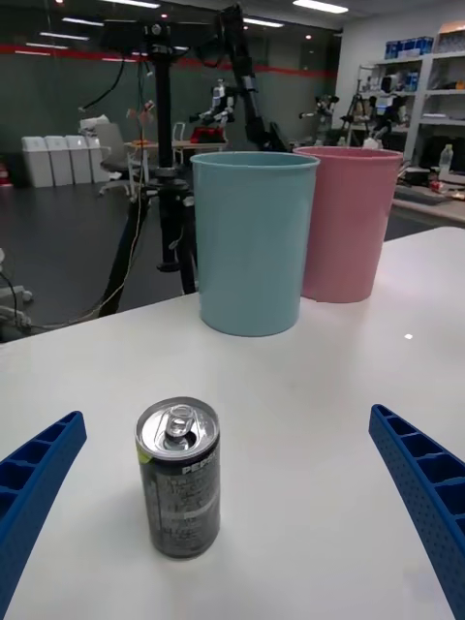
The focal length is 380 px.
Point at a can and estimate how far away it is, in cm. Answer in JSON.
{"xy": [179, 479], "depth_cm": 22.3}
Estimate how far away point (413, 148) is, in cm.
686.9
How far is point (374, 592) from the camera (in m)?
0.24
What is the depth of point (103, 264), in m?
3.08
